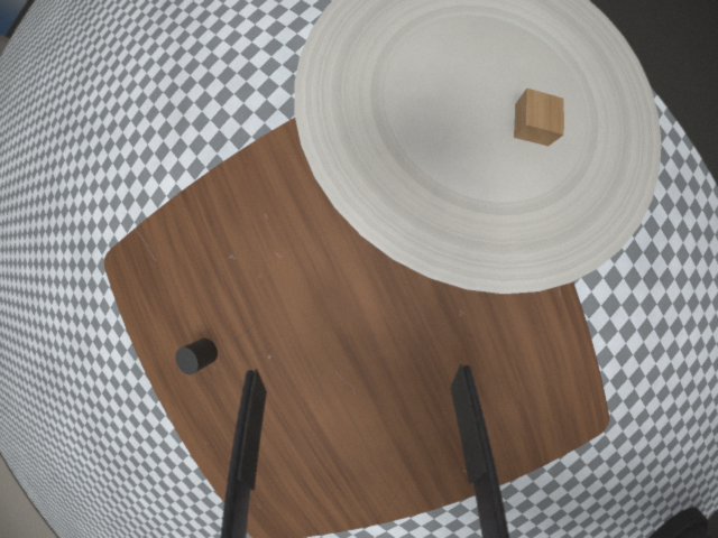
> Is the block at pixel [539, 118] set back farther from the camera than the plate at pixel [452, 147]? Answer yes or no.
No
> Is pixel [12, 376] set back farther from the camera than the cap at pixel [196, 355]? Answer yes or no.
Yes
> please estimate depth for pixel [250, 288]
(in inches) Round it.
7 inches
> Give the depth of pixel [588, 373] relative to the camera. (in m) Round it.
0.16 meters
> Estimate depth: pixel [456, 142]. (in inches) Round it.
6 inches
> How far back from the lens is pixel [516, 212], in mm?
156 millimeters
